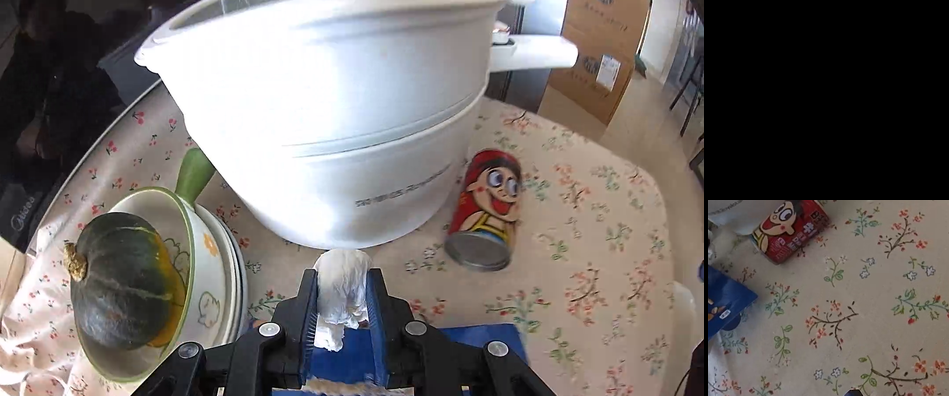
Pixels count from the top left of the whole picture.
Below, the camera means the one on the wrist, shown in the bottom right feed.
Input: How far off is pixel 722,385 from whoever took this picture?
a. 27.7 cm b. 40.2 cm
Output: a
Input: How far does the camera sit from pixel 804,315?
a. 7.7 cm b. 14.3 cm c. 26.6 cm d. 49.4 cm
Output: c
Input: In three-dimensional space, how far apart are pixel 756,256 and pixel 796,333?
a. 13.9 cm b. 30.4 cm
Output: a
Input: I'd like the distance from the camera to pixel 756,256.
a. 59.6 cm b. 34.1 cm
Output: b
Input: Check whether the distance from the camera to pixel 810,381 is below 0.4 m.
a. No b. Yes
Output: b
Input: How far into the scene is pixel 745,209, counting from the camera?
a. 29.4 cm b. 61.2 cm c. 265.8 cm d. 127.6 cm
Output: a
